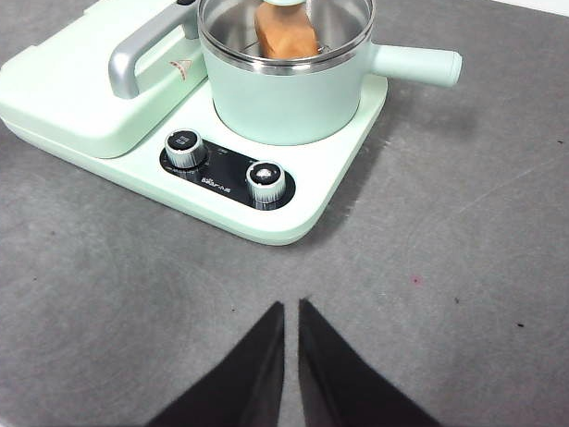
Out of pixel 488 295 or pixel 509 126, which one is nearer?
pixel 488 295

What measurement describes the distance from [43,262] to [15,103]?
152 mm

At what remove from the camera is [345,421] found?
6.7 cm

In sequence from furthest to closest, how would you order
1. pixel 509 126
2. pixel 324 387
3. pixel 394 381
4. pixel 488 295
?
pixel 509 126 → pixel 488 295 → pixel 394 381 → pixel 324 387

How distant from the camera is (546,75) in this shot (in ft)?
1.806

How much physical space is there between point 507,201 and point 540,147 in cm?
10.0

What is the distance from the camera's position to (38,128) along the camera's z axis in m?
0.402

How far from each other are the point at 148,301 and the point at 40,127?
19.6 centimetres

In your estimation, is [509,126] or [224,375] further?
[509,126]

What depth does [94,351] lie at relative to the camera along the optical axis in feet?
1.123

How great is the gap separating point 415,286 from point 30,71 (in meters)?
0.427

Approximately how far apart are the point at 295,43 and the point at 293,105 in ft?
0.190

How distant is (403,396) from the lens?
0.239 ft

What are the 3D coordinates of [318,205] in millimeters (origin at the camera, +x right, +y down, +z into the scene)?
(30, -7, 360)

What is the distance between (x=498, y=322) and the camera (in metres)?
0.351

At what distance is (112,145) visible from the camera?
1.247 ft

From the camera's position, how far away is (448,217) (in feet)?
1.366

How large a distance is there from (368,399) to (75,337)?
34.2cm

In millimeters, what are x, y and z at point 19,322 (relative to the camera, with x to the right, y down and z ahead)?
(-225, 92, 358)

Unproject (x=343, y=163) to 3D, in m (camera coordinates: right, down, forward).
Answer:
(0.055, -0.047, 0.388)

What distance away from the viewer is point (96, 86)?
0.403 m

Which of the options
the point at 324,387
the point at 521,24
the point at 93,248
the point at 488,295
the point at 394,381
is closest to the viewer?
the point at 324,387

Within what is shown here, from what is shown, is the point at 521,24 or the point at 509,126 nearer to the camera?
the point at 509,126
